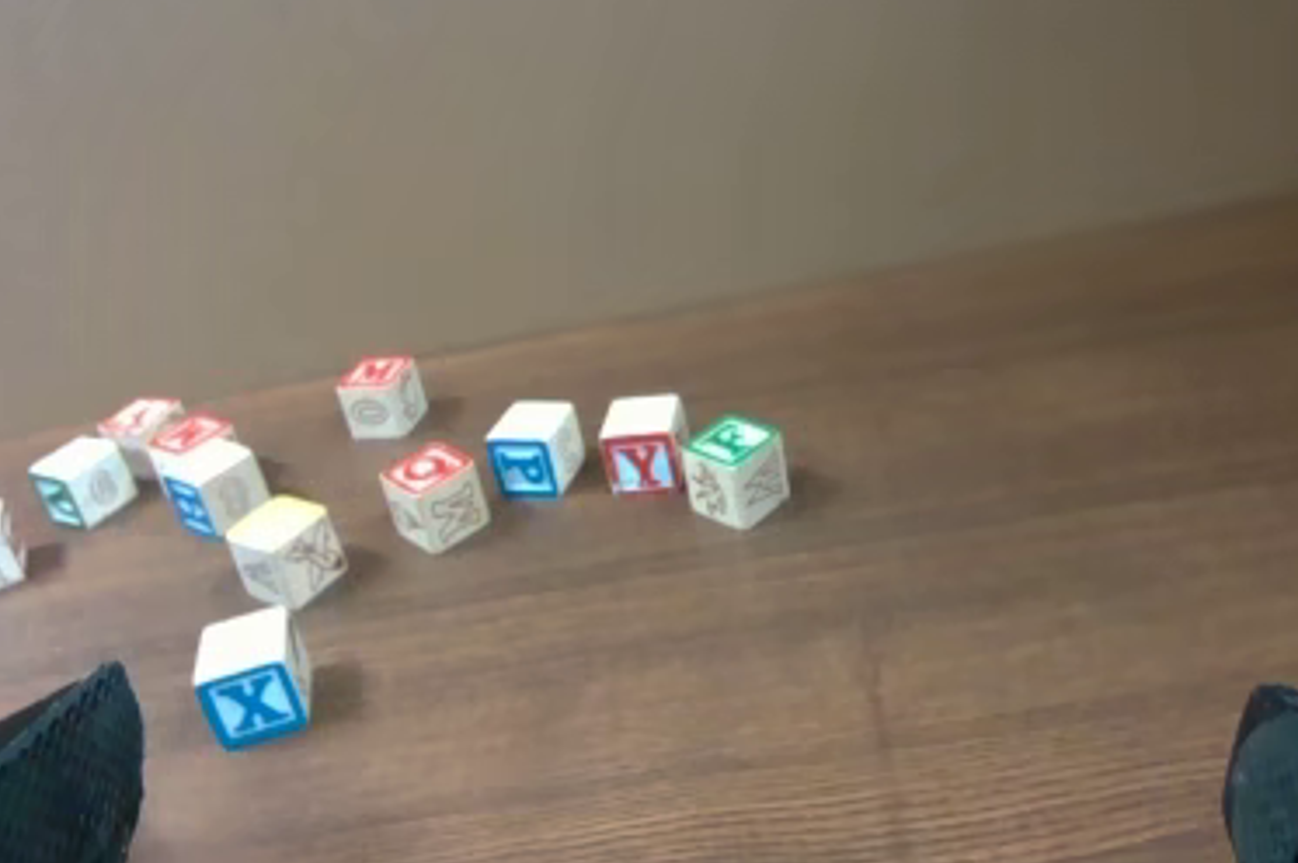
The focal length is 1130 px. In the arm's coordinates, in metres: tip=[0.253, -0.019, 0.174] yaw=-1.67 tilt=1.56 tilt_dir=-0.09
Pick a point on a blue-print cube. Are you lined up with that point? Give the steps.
Blue-print cube: at (252, 662)
Where the gripper would land if it went straight down: below the image
Offset right in the image: about -0.171 m
Offset up in the image: about 0.211 m
Image right, in the arm's axes = (cos(yaw), sin(yaw)) = (cos(-1.67), sin(-1.67)) = (-0.099, -0.995)
Image up, in the arm's axes = (-sin(yaw), cos(yaw)) = (0.995, -0.099)
Move = offset right * image right + offset up * image up = -0.171 * (-0.099, -0.995) + 0.211 * (0.995, -0.099) = (0.227, 0.149) m
Goal = tip + move = (0.253, -0.019) + (0.227, 0.149) = (0.480, 0.130) m
Distance to move = sqrt(0.227^2 + 0.149^2) = 0.272 m
Lined up (within 0.02 m)? 0.272 >= 0.02, so no
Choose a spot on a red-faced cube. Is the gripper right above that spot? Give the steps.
Red-faced cube: at (645, 426)
Where the gripper would land if it went straight down: below the image
Offset right in the image: about -0.046 m
Offset up in the image: about 0.330 m
Image right, in the arm's axes = (cos(yaw), sin(yaw)) = (cos(-1.67), sin(-1.67)) = (-0.099, -0.995)
Image up, in the arm's axes = (-sin(yaw), cos(yaw)) = (0.995, -0.099)
Move = offset right * image right + offset up * image up = -0.046 * (-0.099, -0.995) + 0.330 * (0.995, -0.099) = (0.333, 0.013) m
Goal = tip + move = (0.253, -0.019) + (0.333, 0.013) = (0.586, -0.006) m
Distance to move = sqrt(0.333^2 + 0.013^2) = 0.333 m
Lined up (within 0.02 m)? 0.333 >= 0.02, so no
